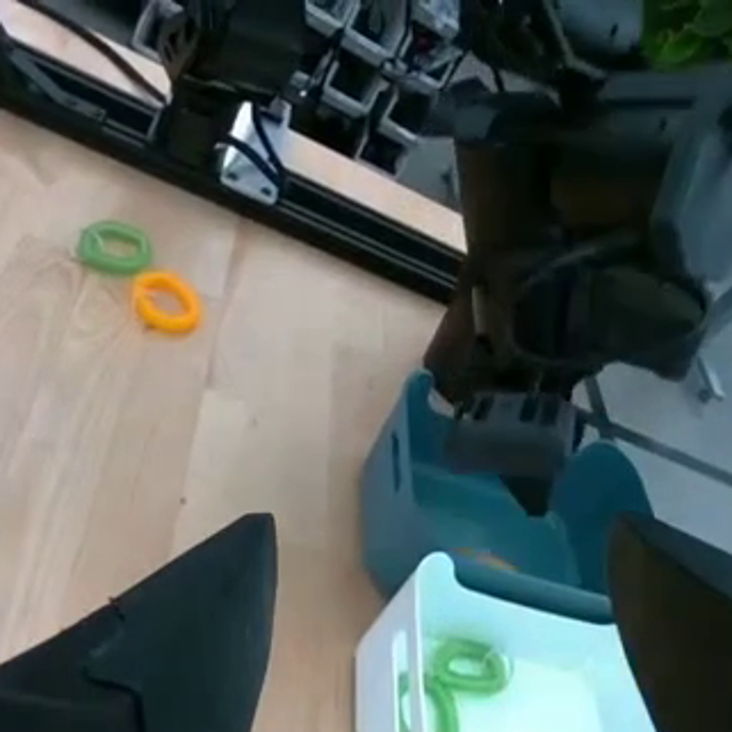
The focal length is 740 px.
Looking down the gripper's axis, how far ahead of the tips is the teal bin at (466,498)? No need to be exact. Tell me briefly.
390 mm more.
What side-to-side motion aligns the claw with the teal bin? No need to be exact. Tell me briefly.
Estimate: 62 mm right.
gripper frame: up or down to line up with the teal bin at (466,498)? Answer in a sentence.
It's down in the gripper's frame.
